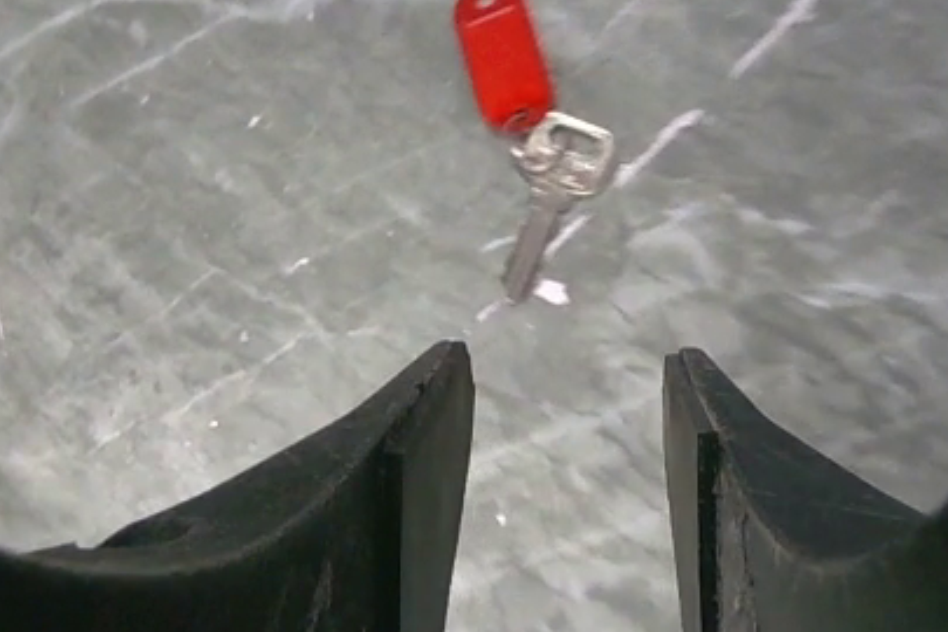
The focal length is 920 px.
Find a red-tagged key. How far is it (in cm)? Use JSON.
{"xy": [499, 45], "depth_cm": 26.0}
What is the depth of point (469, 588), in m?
0.235
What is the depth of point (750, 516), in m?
0.079
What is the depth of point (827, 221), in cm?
24.0
